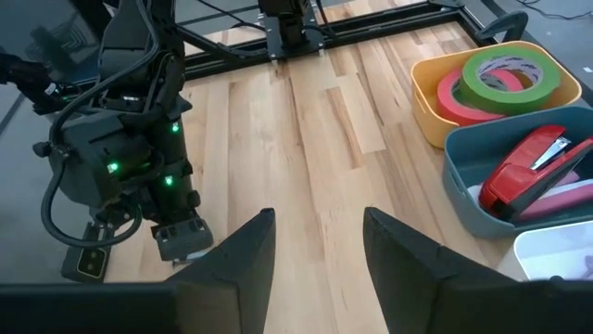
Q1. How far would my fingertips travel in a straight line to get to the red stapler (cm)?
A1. 38 cm.

